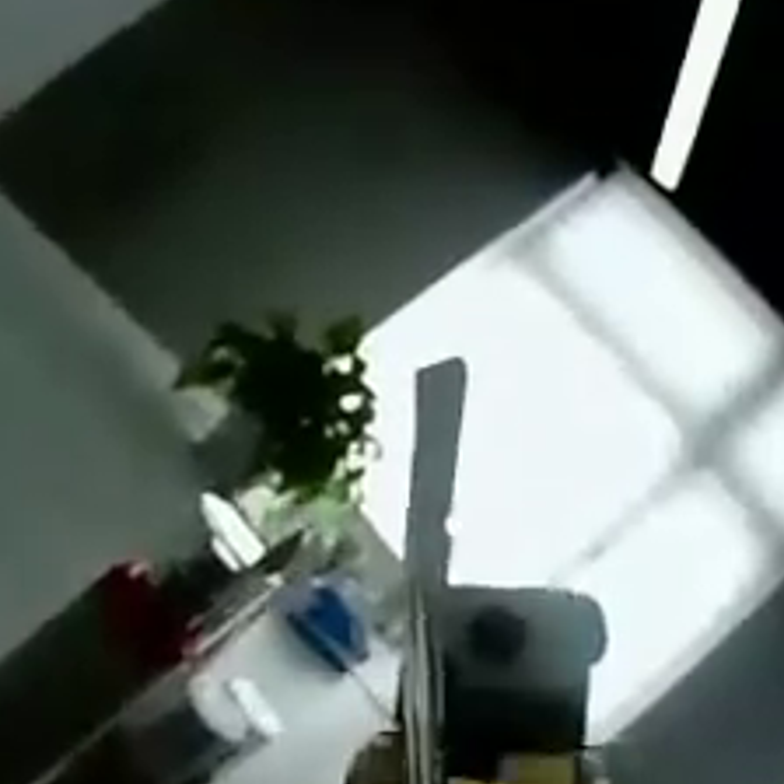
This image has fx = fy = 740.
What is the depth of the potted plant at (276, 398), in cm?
139.0
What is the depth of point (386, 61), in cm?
300.5
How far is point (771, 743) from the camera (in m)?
2.32
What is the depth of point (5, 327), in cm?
72.6
